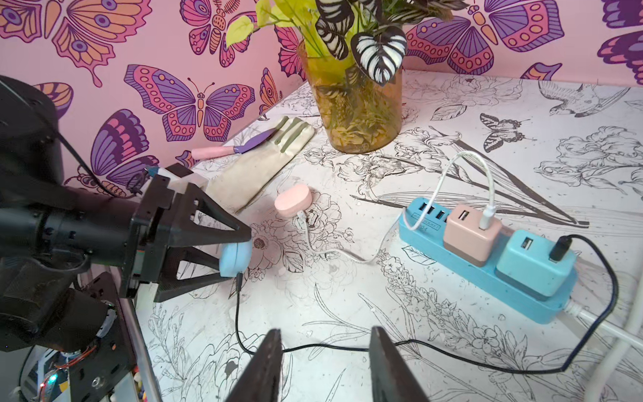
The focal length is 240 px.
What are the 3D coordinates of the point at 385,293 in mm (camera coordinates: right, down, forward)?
(73, 98, 276)

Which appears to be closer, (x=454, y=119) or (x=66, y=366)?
(x=66, y=366)

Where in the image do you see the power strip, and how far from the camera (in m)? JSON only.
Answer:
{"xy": [472, 276], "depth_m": 0.249}

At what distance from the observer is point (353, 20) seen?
0.27 meters

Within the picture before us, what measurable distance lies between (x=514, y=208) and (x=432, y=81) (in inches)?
13.55

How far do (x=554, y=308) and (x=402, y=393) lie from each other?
0.23m

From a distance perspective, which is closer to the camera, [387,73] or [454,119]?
[387,73]

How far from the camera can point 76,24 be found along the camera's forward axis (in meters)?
0.45

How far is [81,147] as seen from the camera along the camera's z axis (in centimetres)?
51.2

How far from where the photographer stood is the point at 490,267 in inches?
9.13

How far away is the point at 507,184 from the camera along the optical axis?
1.050 ft

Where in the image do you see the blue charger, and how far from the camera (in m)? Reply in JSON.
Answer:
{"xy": [529, 266], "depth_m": 0.191}

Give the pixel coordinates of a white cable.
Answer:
(344, 256)

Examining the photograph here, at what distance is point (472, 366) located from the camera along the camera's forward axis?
214 millimetres

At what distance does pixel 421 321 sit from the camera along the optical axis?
0.25m

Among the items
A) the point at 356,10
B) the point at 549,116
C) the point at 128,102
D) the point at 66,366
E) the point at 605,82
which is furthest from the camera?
the point at 128,102

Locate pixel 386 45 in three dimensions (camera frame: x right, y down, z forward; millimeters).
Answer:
(71, -157, 267)

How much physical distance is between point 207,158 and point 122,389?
16.61 inches

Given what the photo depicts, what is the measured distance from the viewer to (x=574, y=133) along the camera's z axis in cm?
34.2

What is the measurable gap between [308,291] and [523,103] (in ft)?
1.49

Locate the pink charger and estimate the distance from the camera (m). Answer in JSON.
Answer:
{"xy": [470, 234], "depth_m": 0.217}
